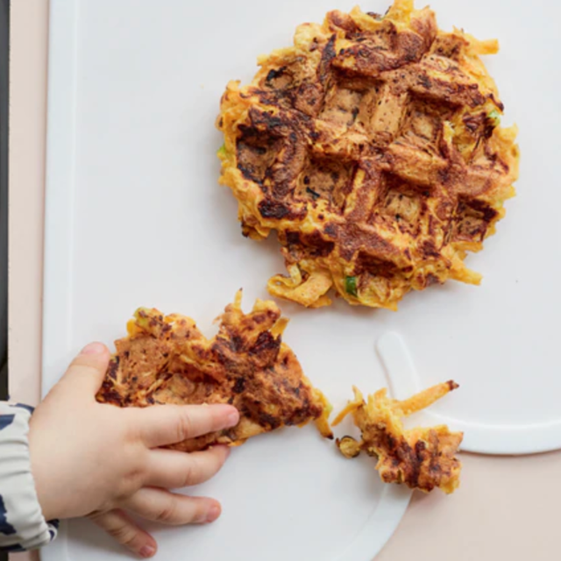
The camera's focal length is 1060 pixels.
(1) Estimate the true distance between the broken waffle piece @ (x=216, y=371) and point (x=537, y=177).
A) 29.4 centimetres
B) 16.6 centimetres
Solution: B) 16.6 centimetres
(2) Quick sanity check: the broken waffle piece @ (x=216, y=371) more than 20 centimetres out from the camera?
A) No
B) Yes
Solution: B) Yes
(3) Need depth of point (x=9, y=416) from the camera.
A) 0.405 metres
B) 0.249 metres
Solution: A) 0.405 metres
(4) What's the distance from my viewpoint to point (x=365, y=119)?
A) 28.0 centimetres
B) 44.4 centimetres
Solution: B) 44.4 centimetres
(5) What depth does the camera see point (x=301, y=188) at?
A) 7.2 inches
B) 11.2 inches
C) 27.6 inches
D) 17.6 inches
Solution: D) 17.6 inches
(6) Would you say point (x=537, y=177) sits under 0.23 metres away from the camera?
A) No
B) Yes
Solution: A) No
